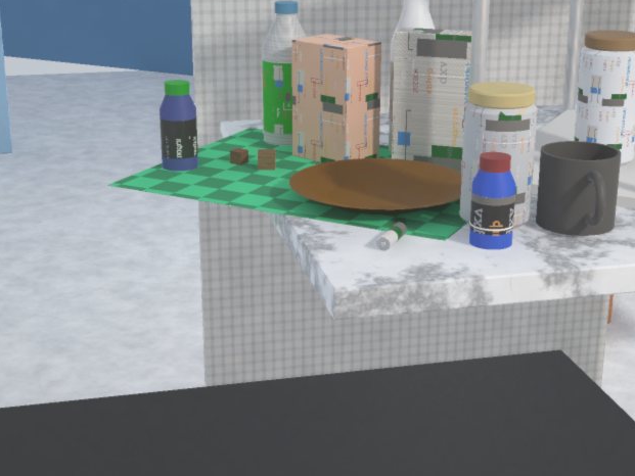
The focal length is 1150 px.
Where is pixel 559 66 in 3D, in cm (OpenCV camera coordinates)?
(40.6, -28.7, 191.7)

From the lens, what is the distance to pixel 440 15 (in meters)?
1.84

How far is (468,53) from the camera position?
4.343ft

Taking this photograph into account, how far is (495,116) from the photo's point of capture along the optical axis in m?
1.12

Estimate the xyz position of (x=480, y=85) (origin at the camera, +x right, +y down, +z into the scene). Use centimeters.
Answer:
(16.5, -15.5, 116.1)

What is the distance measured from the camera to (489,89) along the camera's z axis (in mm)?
1142

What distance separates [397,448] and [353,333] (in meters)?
1.75

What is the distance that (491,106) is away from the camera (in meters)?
1.12

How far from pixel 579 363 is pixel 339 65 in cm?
99.2

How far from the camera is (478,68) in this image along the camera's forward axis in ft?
4.16

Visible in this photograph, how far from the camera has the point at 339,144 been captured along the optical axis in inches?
54.46

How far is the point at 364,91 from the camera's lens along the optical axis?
1.38 metres

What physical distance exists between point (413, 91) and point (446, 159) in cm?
9.1

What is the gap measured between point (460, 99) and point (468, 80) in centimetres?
2.5

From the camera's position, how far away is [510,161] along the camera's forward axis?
3.607 ft

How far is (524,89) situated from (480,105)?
0.162 feet

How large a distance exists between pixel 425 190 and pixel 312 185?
0.13 meters

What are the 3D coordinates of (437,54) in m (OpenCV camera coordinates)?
(0.139, -0.214, 1.336)
